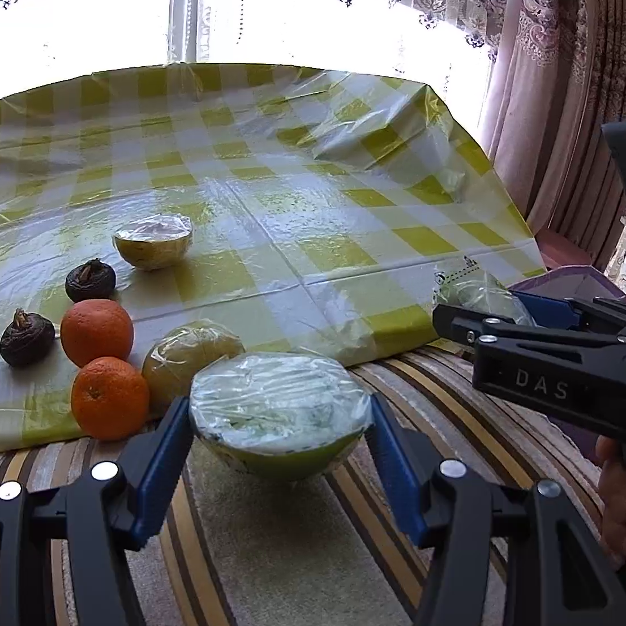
(1) Which is farther out, the wrapped half fruit @ (x=153, y=239) or the wrapped yellowish fruit @ (x=186, y=354)?
Solution: Probably the wrapped half fruit.
(2) Order the yellow checked tablecloth @ (x=282, y=198) and the plastic-wrapped half melon @ (x=277, y=414) by distance to the camera: which is closest?
Solution: The plastic-wrapped half melon is in front.
(3) The plastic-wrapped half melon @ (x=277, y=414) to the wrapped half fruit @ (x=153, y=239), how far? Report lengths in centimeters.
Solution: ~18.1cm
(4) How wide does the hand have to open to take the plastic-wrapped half melon @ (x=277, y=414)? Report lengths in centimeters.
Solution: Just about 5.7cm.
